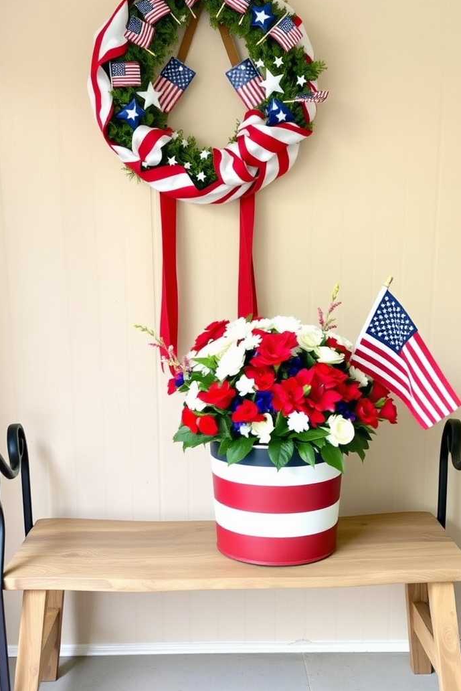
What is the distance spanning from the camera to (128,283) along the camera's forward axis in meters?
2.29

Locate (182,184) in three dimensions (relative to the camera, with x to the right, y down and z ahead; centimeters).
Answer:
(-13, -45, 211)

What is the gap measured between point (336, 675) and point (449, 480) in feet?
2.32

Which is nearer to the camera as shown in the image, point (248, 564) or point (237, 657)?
point (248, 564)

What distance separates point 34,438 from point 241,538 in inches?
31.3

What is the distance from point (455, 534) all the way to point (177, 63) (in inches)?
65.9

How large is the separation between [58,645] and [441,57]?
2112 mm

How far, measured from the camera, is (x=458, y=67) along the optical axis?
88.5 inches

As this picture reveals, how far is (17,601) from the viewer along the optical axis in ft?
7.83

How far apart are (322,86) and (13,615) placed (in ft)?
6.27

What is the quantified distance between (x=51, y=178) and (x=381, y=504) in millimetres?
1431

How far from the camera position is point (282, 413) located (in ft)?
5.76

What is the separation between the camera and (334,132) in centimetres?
226

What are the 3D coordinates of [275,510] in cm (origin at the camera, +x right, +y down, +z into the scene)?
(11, 41, 186)

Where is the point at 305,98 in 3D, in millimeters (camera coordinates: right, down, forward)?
(206, -679, 2119)

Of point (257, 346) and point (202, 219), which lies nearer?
point (257, 346)

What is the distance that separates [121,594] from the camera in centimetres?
237

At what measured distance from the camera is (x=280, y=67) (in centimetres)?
211

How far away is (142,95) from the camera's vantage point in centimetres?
213

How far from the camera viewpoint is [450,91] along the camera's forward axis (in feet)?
7.40
